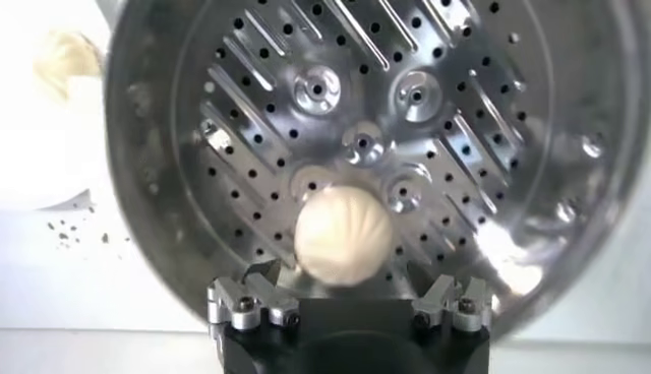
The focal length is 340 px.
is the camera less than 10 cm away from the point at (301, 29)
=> No.
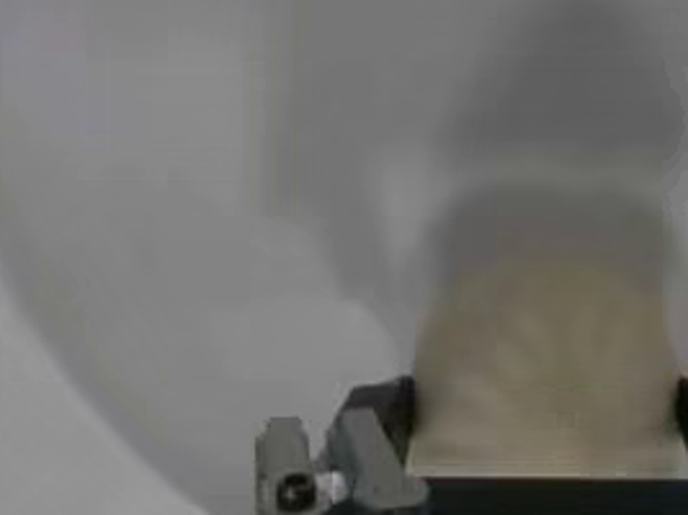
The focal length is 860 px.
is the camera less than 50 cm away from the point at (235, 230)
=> Yes.
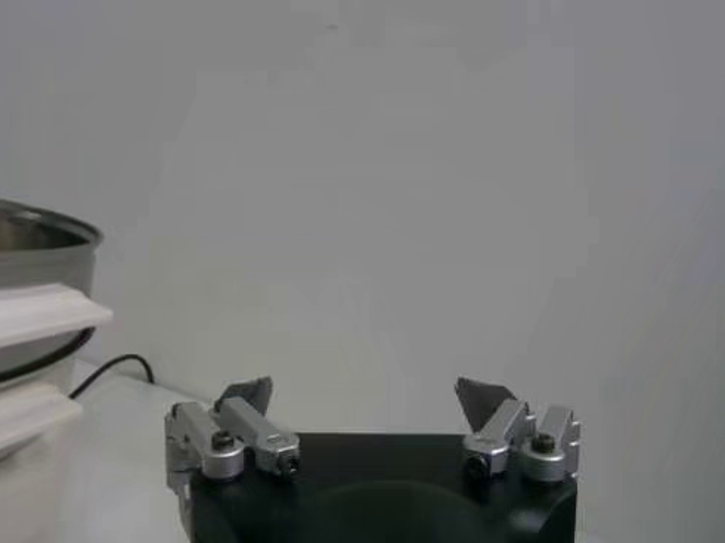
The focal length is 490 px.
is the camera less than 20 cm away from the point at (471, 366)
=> No.
